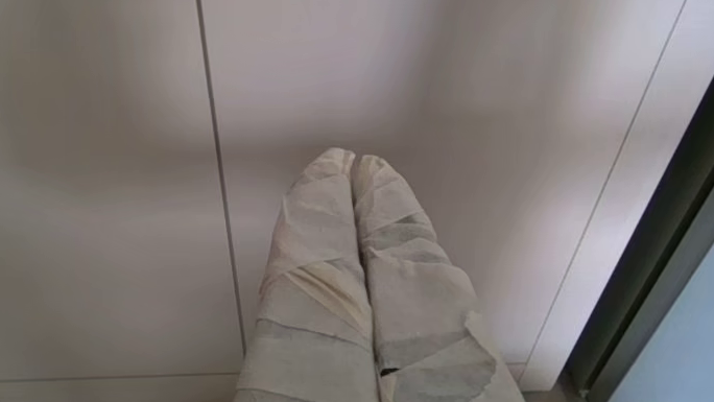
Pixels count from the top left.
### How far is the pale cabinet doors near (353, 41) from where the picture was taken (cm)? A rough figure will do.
67 centimetres.

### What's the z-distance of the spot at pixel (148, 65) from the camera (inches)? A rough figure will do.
26 inches.

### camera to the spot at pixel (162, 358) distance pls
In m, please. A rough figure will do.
1.05 metres.

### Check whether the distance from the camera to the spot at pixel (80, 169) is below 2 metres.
Yep.

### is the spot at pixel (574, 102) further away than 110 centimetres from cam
Nope.

